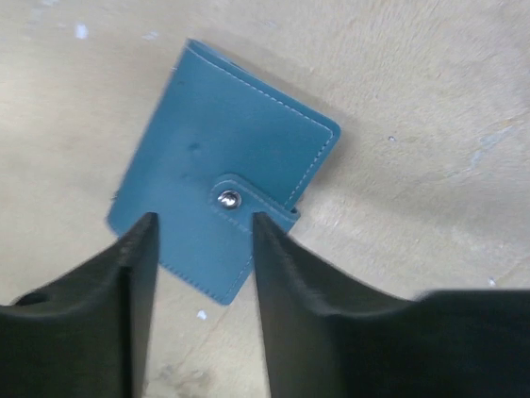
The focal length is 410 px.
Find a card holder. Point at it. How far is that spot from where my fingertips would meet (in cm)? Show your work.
Where the fingertips would meet: at (205, 220), depth ≈ 15.0 cm
Card holder: at (236, 145), depth ≈ 17.8 cm
Forward = object depth - fingertip depth = 17.8 - 15.0 = 2.8 cm
Right of the fingertips ≈ 1.3 cm
Down from the fingertips ≈ -2.9 cm
Distance = √(forward² + right² + down²) = √(2.8² + 1.3² + (-2.9)²) = 4.2 cm
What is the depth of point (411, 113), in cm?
16.9
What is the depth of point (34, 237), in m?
0.25
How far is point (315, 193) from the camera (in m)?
0.19
